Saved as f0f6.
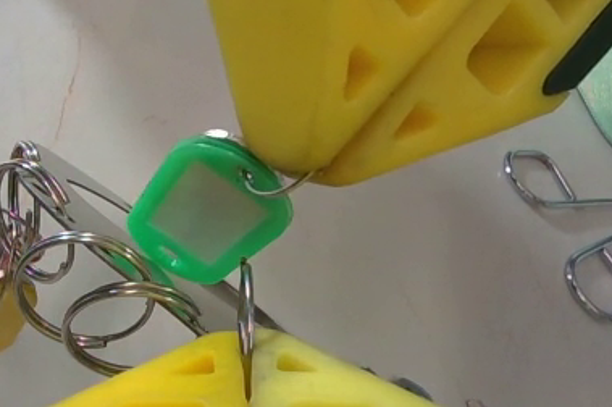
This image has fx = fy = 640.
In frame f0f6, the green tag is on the left.
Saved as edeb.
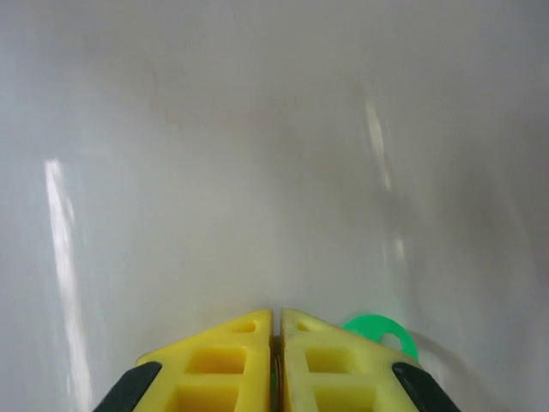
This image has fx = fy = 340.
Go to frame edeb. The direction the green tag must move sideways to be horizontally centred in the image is left.
